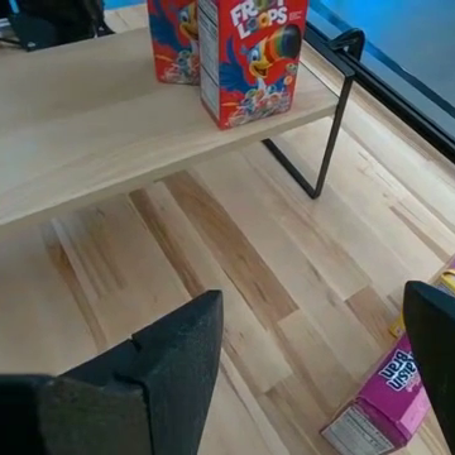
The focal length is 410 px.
In order to be centred horizontally, the pink box at [372, 429] would have to be shifted to the left.
The vertical direction in the image that takes the gripper away from the pink box at [372, 429] is up.
